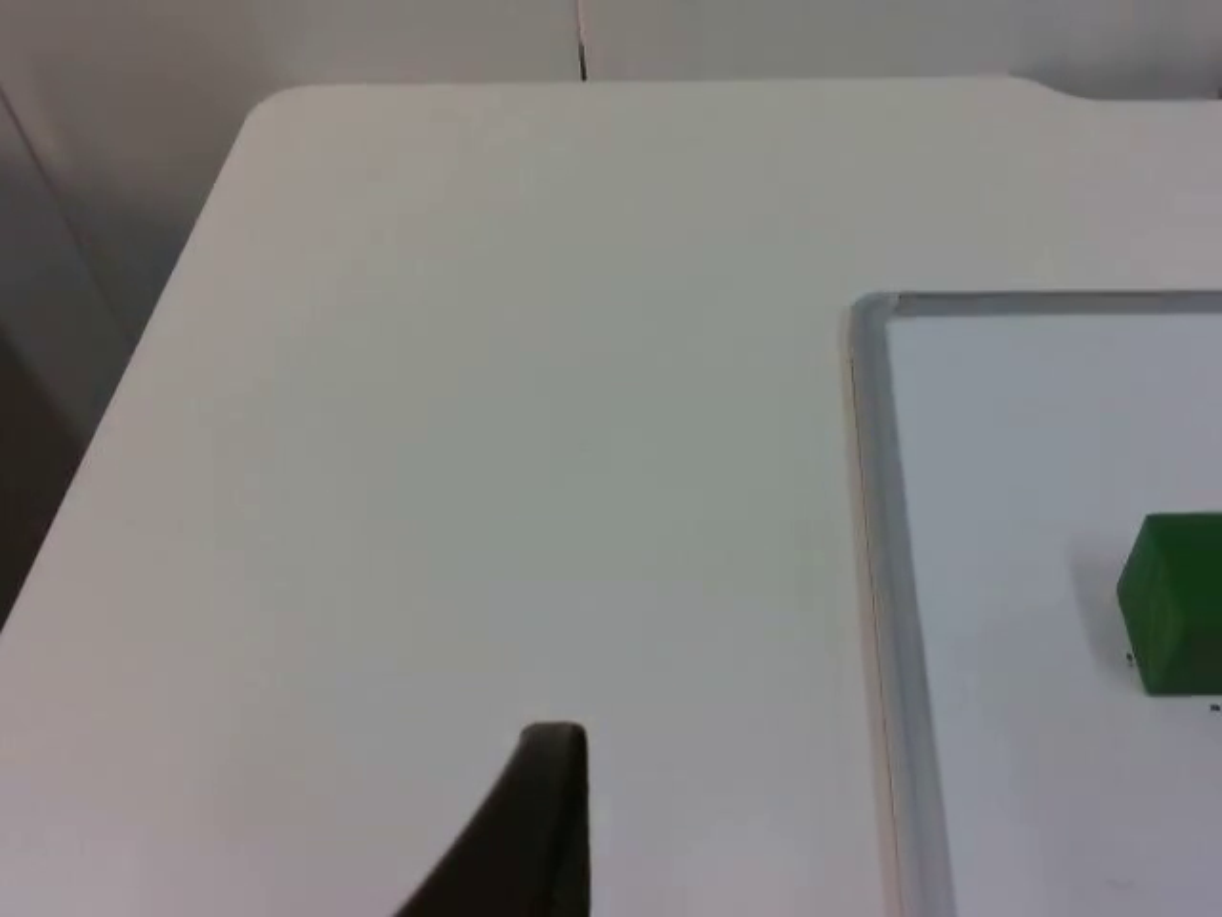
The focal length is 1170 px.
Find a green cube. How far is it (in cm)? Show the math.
Pixel: (1169, 591)
Endpoints: (1169, 514), (1169, 694)
Size in pixels = 694 - 514 = 180 px
Actual size: about 6.4 cm
Distance from the camera = focal length * actual size / size in pixels = 1170 * 6.4 / 180 = 41.6 cm
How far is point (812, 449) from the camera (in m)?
0.521
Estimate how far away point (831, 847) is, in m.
0.399
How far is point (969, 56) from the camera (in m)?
0.723
